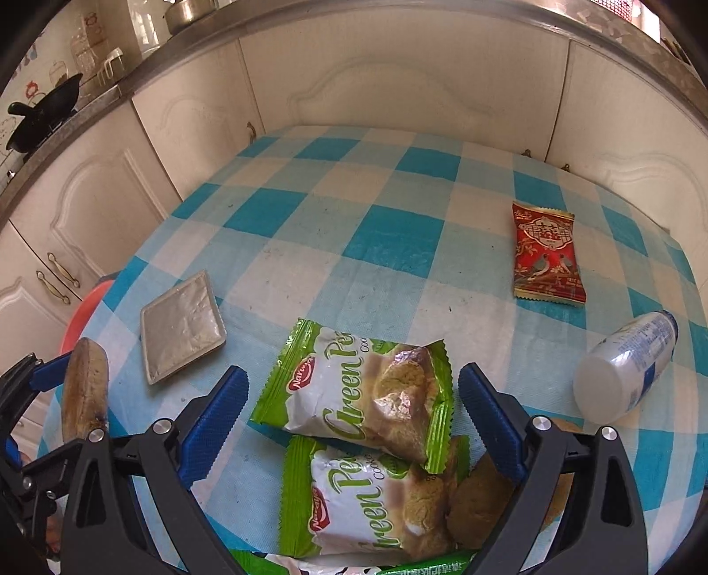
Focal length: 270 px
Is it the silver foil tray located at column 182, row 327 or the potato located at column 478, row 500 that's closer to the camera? the potato
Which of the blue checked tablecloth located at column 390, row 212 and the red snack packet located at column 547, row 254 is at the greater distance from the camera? the blue checked tablecloth
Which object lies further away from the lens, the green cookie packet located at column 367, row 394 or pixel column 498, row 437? the green cookie packet located at column 367, row 394
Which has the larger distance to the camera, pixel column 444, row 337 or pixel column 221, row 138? pixel column 221, row 138
